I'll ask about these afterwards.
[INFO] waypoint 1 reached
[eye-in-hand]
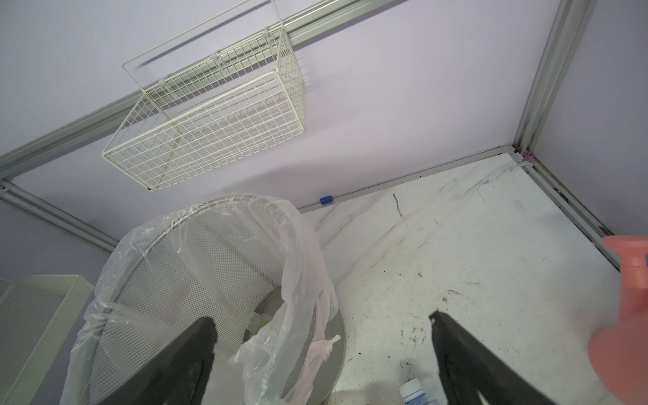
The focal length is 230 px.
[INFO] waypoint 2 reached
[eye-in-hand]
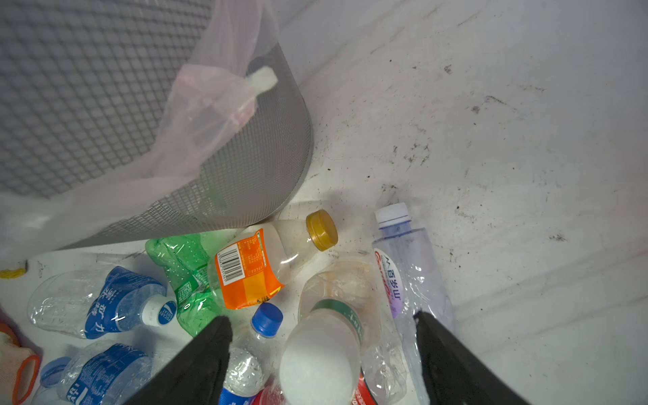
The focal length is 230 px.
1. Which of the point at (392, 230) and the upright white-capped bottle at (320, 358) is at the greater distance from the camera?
point at (392, 230)
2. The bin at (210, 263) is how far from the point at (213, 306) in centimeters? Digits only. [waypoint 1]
8.2
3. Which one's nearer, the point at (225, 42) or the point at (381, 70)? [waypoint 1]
point at (225, 42)
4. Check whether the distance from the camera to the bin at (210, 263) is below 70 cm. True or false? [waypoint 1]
true
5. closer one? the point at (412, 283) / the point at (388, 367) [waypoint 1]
point at (388, 367)
